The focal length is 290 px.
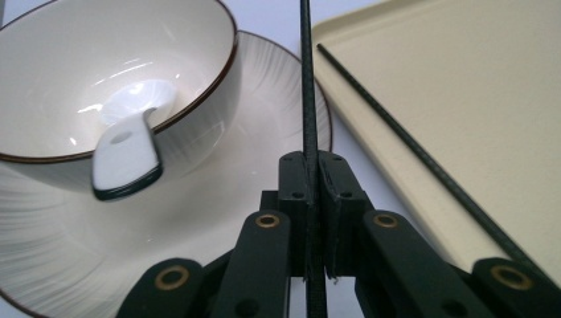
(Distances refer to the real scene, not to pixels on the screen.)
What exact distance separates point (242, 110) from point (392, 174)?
0.326ft

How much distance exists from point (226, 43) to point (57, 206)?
126 millimetres

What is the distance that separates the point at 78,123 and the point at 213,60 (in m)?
0.08

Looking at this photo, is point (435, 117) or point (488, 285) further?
point (435, 117)

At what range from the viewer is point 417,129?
178 mm

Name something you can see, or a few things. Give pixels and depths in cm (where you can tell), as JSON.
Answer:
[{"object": "black chopstick", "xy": [307, 100]}, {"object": "plate", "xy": [278, 100], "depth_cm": 18.4}, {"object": "bowl", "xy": [99, 80], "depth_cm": 16.0}]

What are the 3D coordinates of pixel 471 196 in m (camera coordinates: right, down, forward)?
(0.102, 0.020, 0.152)

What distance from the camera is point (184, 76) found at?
0.572 ft

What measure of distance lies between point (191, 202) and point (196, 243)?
0.077ft

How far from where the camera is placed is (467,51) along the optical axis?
0.21 m

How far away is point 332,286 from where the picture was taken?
0.421 feet

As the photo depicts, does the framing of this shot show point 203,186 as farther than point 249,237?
Yes

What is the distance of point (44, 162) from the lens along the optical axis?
0.303 ft

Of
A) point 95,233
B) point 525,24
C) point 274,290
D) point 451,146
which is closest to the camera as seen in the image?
point 274,290

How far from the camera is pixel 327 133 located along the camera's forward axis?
0.474 feet

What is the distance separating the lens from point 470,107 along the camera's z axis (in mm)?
185

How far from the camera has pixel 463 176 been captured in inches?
6.26

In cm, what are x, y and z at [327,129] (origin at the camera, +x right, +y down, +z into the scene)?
(2.4, -1.5, 14.6)
